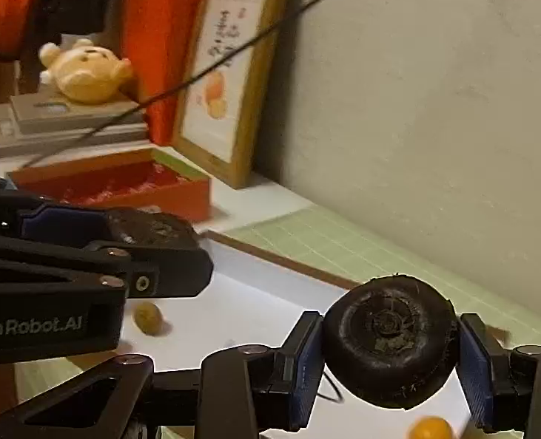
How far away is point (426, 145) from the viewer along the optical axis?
65.2 cm

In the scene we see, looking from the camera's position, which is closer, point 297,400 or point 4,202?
point 297,400

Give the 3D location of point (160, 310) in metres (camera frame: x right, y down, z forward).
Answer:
(-0.110, 0.088, 0.532)

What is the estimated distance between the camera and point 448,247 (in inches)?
25.56

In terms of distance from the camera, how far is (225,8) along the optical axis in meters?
0.894

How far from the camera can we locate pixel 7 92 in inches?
105.47

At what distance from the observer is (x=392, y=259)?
0.634m

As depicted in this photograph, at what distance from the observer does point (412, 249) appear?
2.301 ft

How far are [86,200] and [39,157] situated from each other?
22.7 centimetres

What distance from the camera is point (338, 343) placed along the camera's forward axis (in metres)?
0.134

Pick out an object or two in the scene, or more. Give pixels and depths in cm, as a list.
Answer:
- box (244, 304): 54.9 cm
- dark round fruit (390, 344): 13.1 cm
- plush toy (85, 71): 102.7 cm

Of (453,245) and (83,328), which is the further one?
(453,245)

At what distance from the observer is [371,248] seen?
0.662 m

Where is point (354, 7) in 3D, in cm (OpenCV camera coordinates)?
(10.7, -28.9, 71.1)

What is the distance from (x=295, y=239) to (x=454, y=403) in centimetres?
32.1

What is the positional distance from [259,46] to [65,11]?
0.785m

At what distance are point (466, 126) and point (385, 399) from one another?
1.734 feet
